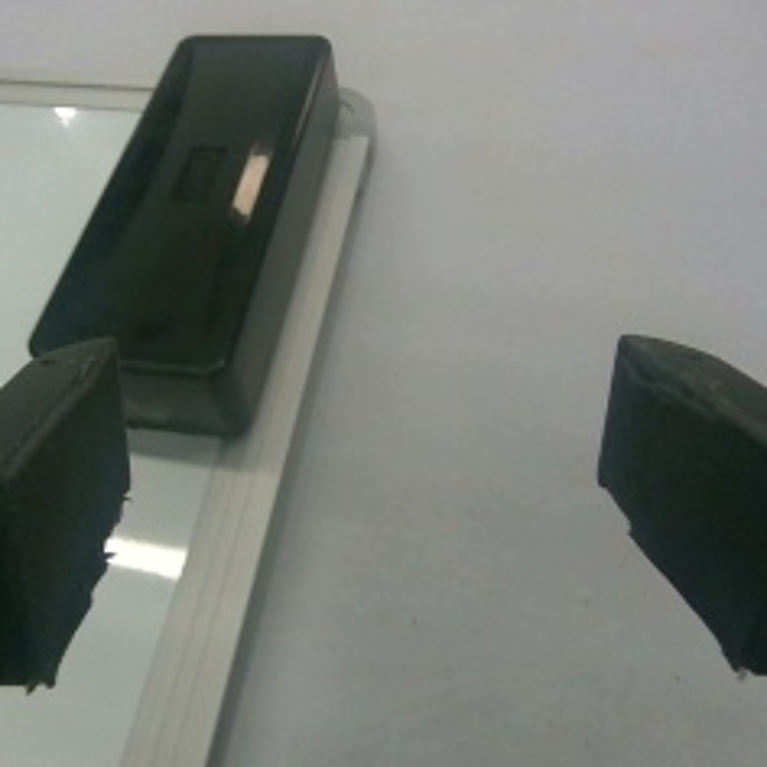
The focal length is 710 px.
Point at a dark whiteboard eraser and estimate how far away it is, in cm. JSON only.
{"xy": [180, 277], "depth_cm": 16.9}
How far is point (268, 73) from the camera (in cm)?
20.7
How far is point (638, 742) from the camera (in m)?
0.138
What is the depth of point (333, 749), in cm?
14.1
